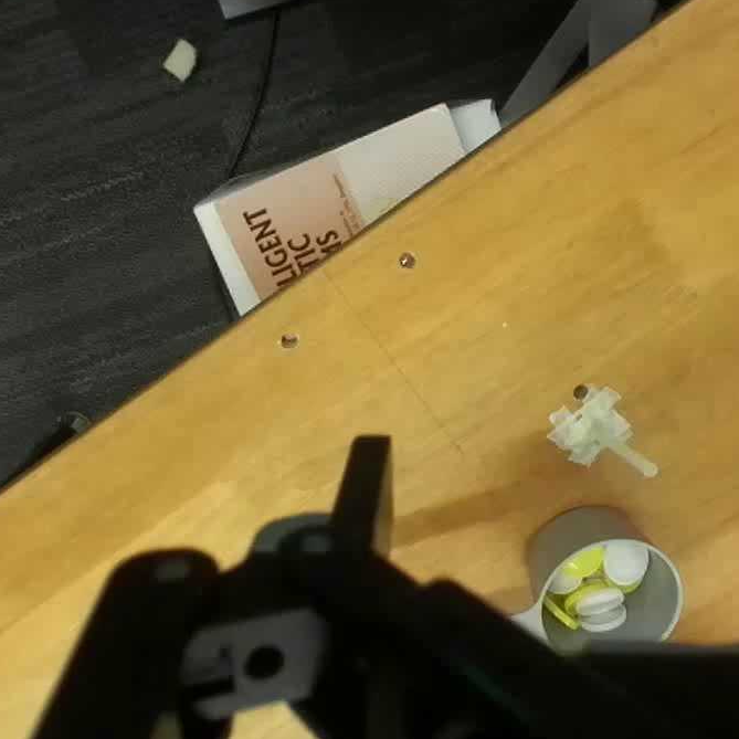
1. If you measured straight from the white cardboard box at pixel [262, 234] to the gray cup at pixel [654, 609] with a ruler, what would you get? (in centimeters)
52.6 centimeters
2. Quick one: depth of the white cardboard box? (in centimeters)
80.8 centimeters
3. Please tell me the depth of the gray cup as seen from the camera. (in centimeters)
49.1 centimeters
